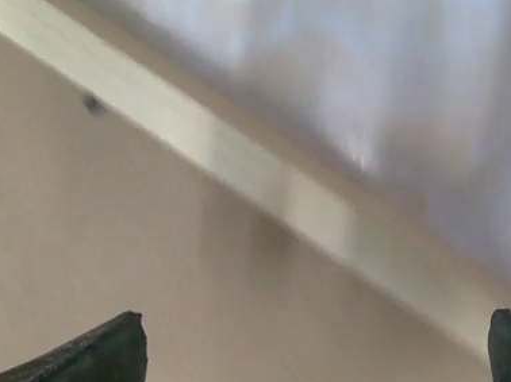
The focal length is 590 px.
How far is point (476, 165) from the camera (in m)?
0.157
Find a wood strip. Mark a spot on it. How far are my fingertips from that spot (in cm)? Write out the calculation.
Where the fingertips would meet: pixel (316, 321), depth ≈ 14.9 cm
Wood strip: pixel (300, 192), depth ≈ 17.0 cm
Ahead = object depth - fingertip depth = 17.0 - 14.9 = 2.1 cm
Right of the fingertips ≈ -0.5 cm
Down from the fingertips ≈ -3.4 cm
Total distance = √(ahead² + right² + down²) = √(2.1² + (-0.5)² + (-3.4)²) = 4.0 cm
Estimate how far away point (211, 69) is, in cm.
16.1
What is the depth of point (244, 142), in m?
0.168
